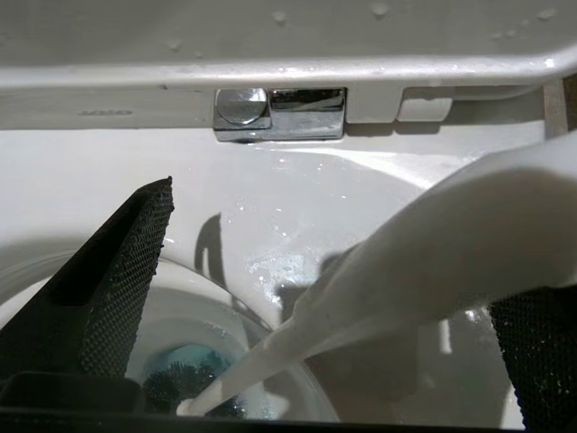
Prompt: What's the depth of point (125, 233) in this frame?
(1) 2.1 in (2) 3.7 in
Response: (2)

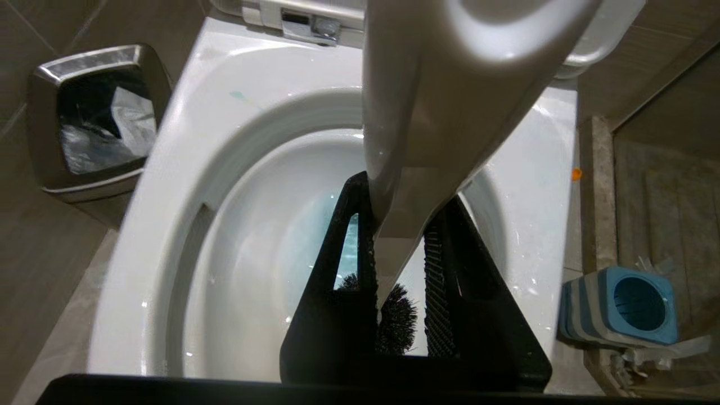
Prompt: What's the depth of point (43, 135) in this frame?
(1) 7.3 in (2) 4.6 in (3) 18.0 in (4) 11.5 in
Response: (3)

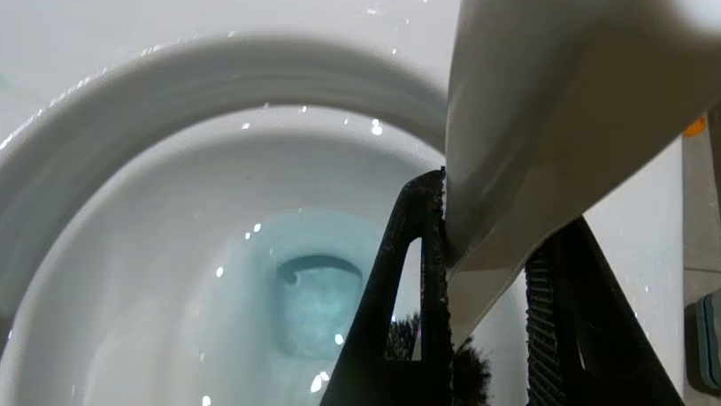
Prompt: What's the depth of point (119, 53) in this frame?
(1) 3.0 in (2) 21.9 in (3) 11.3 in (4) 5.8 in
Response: (3)

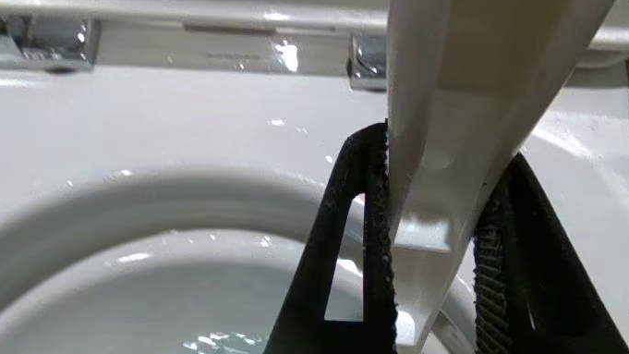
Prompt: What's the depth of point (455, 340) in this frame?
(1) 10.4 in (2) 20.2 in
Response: (1)

